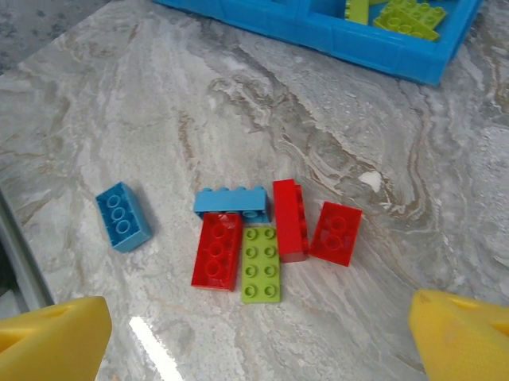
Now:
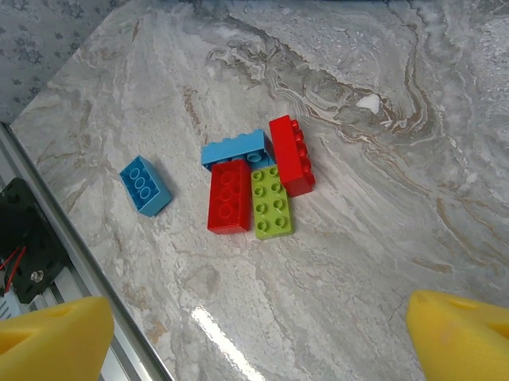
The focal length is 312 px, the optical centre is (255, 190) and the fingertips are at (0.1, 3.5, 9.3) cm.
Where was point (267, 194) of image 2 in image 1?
[258, 256]
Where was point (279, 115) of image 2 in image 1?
[280, 171]
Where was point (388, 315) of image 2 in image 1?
out of view
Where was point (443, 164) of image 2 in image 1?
[434, 260]
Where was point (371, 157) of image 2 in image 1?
[366, 237]
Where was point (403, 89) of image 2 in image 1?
[405, 173]
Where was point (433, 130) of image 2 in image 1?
[428, 223]
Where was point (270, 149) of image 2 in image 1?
[268, 209]
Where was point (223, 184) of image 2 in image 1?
[214, 237]
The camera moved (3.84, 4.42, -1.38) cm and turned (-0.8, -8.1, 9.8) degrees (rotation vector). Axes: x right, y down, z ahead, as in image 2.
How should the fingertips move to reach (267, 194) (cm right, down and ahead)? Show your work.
In image 1: (258, 256)
Lens distortion: small
With the camera's turn undone = (258, 256) rotated by (0.8, 8.1, -9.8) degrees = (313, 247)
Parallax in y = 247 − 194 = 53 px
Pixels from centre = 247 − 190 = 57 px
Depth = (focal length × move down − pixels from centre × move ahead) / parallax = (312 × 4.42 − 57 × (-1.38)) / 53 = (1379.04 − (-78.66)) / 53 = 1457.7 / 53 = 27.5 cm
Right of the camera = (x − centre x) × depth / focal length = (267 − 255) × 27.5 / 312 = 1.1 cm
Down from the camera = (y − centre y) × depth / focal length = (194 − 190) × 27.5 / 312 = 0.4 cm
From the fingertips = (right, down, depth) − fingertips = (1.1, 0.4, 27.5) − (0.1, 3.5, 9.3) = (1.0, -3.1, 18.2) cm
Is that point where the fingertips would close? no
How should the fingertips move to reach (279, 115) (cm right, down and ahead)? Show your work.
In image 1: (280, 171)
Lens distortion: small
With the camera's turn undone = (280, 171) rotated by (0.8, 8.1, -9.8) degrees = (321, 158)
Parallax in y = 158 − 115 = 43 px
Pixels from centre = 158 − 190 = -32 px
Depth = (focal length × move down − pixels from centre × move ahead) / parallax = (312 × 4.42 − (-32) × (-1.38)) / 43 = (1379.04 − 44.16) / 43 = 1334.88 / 43 = 31.0 cm
Right of the camera = (x − centre x) × depth / focal length = (279 − 255) × 31.0 / 312 = 2.4 cm
Down from the camera = (y − centre y) × depth / focal length = (115 − 190) × 31.0 / 312 = -7.5 cm
From the fingertips = (right, down, depth) − fingertips = (2.4, -7.5, 31.0) − (0.1, 3.5, 9.3) = (2.3, -11.0, 21.7) cm
Is that point where the fingertips would close? no
